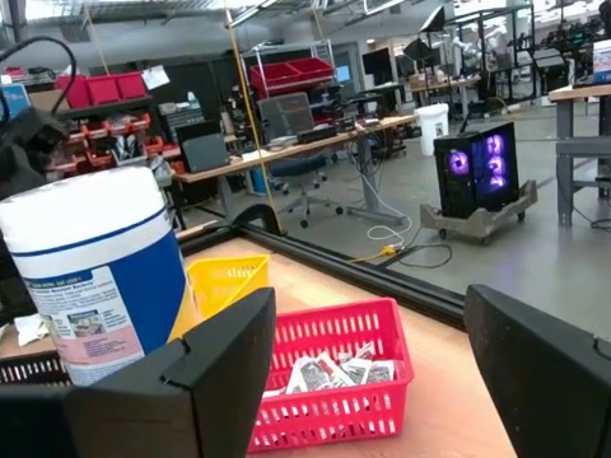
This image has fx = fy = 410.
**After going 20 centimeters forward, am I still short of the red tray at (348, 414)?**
nope

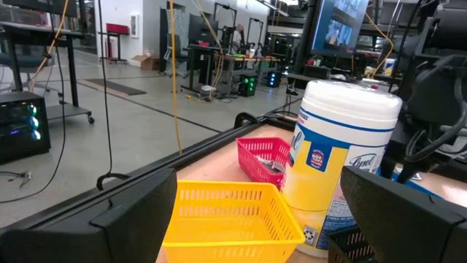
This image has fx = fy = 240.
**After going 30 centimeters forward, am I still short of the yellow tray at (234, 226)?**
nope

